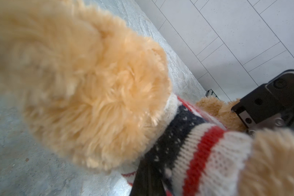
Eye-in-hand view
### Lining up with the sweater at (201, 144) — what's the left/right and up/down move for the gripper? [cm]
Correction is 2.9 cm right and 3.7 cm up.

